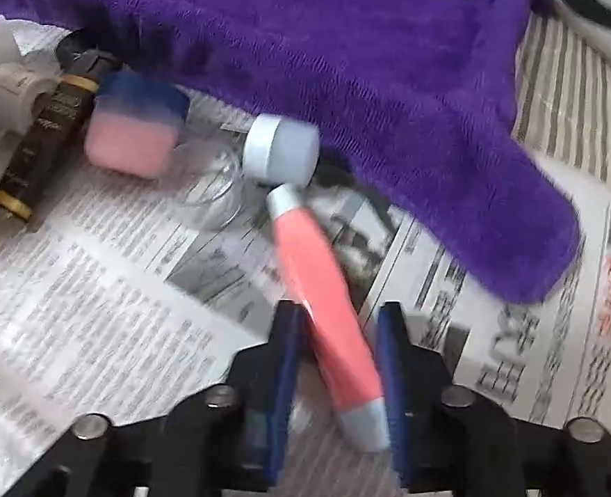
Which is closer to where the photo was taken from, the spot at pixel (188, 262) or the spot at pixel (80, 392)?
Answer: Of the spot at pixel (188, 262) and the spot at pixel (80, 392), the camera is closer to the spot at pixel (80, 392).
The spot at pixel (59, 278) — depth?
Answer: Seen from the camera, the spot at pixel (59, 278) lies at a depth of 0.13 m.
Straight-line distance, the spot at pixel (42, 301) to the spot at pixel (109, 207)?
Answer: A string stretched from the spot at pixel (42, 301) to the spot at pixel (109, 207) would measure 0.04 m.
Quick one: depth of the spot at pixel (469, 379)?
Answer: The spot at pixel (469, 379) appears at a camera distance of 0.12 m.
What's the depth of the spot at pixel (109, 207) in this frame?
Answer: The distance between the lens and the spot at pixel (109, 207) is 0.15 m.
